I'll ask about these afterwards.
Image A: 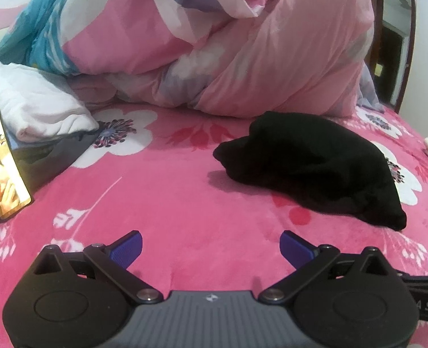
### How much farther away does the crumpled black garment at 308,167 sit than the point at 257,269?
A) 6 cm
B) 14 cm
A)

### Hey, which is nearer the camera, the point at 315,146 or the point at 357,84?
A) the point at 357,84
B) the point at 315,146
B)

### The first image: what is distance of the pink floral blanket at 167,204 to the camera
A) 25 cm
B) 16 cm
A)

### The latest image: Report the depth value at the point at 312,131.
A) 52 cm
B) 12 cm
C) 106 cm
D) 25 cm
D)

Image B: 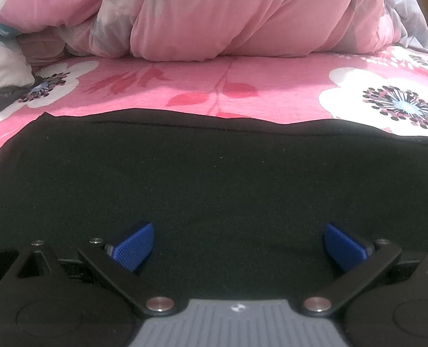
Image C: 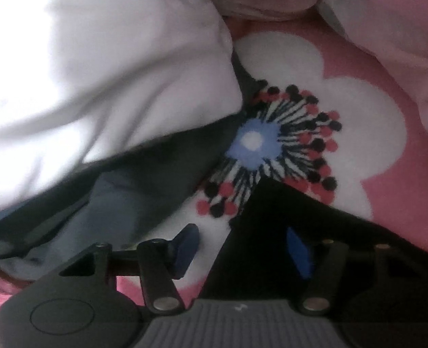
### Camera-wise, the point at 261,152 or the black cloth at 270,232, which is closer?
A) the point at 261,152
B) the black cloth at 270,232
B)

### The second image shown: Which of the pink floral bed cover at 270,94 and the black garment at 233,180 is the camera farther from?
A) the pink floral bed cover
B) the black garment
A)

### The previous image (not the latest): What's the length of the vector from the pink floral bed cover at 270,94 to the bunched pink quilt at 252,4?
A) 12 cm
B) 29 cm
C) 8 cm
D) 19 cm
A)

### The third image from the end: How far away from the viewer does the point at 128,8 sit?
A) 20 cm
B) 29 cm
B)

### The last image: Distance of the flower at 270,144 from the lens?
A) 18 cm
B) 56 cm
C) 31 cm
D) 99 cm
A)

